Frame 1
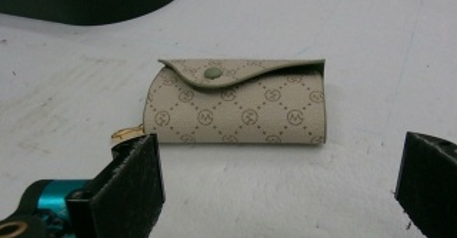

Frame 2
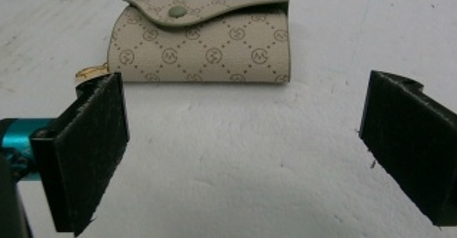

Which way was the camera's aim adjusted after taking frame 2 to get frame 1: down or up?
up

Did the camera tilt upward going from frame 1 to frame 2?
no

